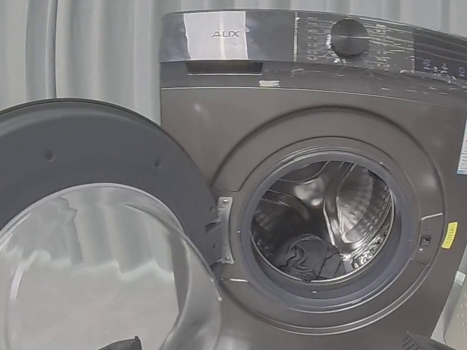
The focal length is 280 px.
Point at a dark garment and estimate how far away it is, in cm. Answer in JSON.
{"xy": [307, 258], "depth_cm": 62.2}
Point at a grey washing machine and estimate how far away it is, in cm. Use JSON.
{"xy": [339, 138], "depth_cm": 44.1}
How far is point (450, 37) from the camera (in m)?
0.36
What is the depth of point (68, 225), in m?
0.24
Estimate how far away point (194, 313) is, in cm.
37.0
